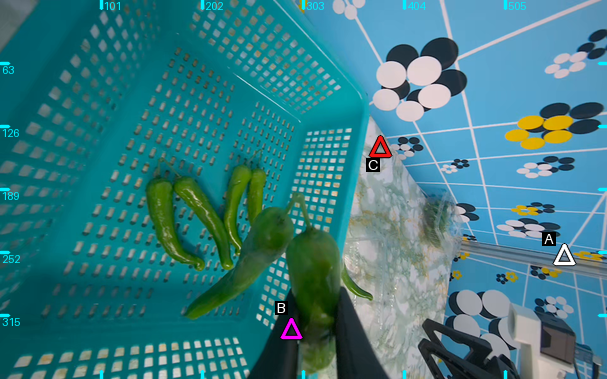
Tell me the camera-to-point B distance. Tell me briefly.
It's 70 mm away.
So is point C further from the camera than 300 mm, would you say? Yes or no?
yes
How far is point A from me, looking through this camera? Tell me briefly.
Maybe 667 mm.
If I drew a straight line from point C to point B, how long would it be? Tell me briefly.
Approximately 508 mm.
